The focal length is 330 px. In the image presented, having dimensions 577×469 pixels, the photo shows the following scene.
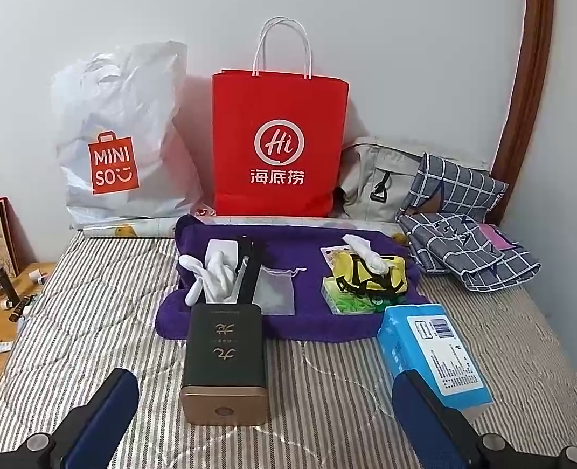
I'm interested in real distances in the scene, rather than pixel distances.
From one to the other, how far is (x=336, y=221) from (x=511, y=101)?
0.61 metres

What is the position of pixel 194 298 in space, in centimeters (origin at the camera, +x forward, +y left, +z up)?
(40.1, 11.9, -8.0)

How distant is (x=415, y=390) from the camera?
9.2cm

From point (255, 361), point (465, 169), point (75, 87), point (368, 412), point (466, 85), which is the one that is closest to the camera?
point (255, 361)

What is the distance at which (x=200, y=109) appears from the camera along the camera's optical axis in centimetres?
61.4

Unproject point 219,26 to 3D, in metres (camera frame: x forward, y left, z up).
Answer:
(0.531, 0.121, 0.400)

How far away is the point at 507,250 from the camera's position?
1.862 ft

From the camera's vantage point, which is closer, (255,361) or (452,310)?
(255,361)

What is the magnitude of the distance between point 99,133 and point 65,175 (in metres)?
0.11

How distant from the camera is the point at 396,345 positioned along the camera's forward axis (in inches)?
14.12

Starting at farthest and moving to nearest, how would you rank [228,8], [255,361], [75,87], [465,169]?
[465,169] → [228,8] → [75,87] → [255,361]

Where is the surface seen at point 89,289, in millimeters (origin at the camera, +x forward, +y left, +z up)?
(433, 301, -76)

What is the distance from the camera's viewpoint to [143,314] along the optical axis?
40.8 centimetres

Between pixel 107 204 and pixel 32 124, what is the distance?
0.33m

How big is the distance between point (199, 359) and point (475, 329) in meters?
0.42

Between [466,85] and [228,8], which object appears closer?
[228,8]

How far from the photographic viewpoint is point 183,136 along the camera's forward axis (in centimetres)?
63.1

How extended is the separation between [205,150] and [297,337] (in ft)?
1.45

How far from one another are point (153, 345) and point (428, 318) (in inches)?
13.55

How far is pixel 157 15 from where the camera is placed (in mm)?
494

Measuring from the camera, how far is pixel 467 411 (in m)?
0.28

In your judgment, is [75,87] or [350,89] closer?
[75,87]

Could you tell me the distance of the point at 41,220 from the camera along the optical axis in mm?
666
